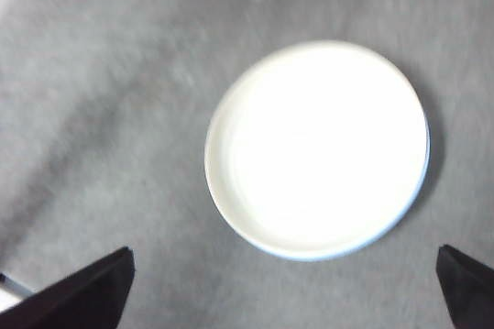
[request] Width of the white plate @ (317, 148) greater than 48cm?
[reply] no
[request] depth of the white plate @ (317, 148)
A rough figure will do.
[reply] 15in
